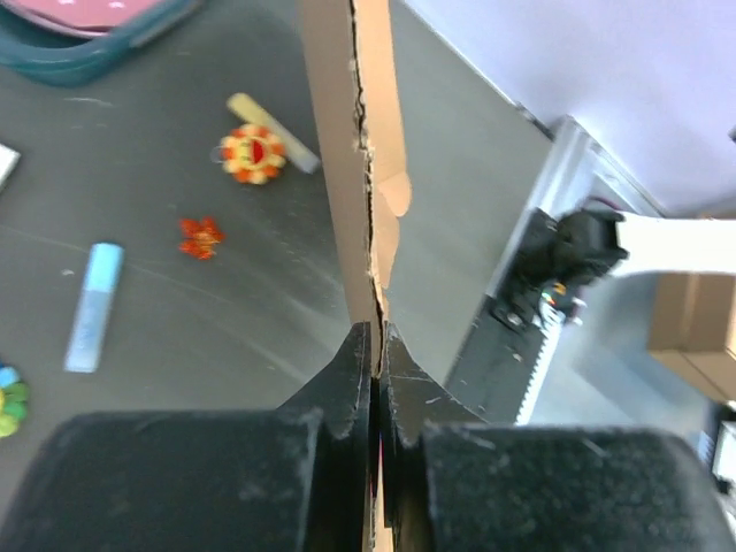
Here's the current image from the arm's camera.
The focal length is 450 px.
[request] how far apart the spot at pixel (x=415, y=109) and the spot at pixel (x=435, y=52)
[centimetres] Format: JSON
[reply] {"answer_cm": 11.8}
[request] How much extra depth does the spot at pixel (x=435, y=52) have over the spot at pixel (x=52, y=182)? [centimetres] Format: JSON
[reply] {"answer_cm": 25.8}
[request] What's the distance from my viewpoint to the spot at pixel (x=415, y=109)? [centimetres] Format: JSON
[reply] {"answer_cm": 63.9}
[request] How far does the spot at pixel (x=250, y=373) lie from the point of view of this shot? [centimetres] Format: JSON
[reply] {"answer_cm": 46.3}
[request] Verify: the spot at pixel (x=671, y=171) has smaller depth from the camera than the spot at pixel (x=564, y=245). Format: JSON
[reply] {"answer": false}
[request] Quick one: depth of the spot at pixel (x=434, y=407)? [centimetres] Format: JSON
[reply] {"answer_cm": 8.2}
